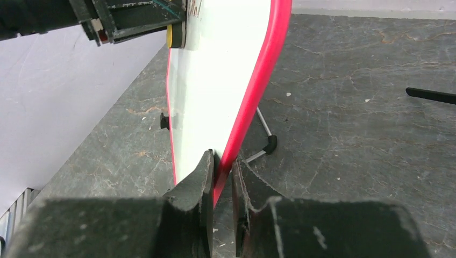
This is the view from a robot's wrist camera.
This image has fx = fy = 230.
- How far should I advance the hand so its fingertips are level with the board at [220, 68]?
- approximately 1.4 inches
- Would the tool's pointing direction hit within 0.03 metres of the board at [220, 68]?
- no
